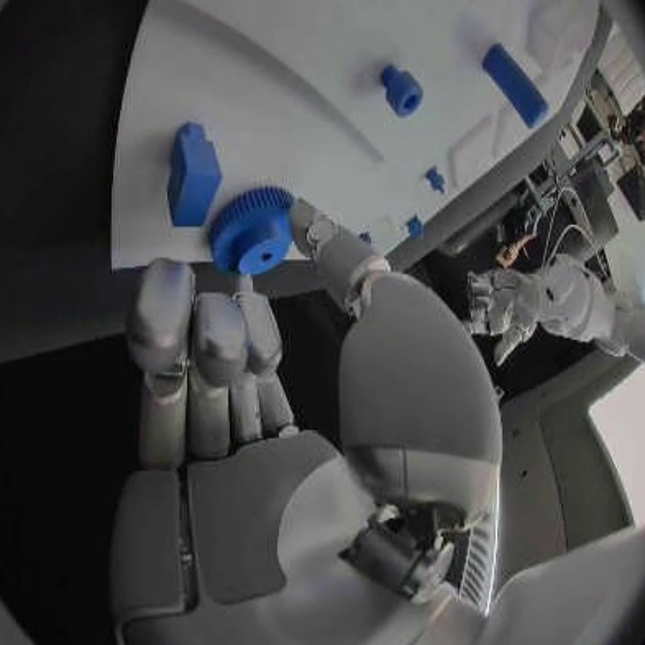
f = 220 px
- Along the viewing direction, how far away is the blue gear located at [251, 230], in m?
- 0.117 meters.
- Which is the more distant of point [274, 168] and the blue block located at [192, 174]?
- Point [274, 168].
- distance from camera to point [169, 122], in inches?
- 2.2 inches.
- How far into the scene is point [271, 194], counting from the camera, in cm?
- 11.4 centimeters.
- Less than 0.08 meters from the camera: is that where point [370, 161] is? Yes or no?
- No.
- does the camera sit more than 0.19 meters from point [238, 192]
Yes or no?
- No.
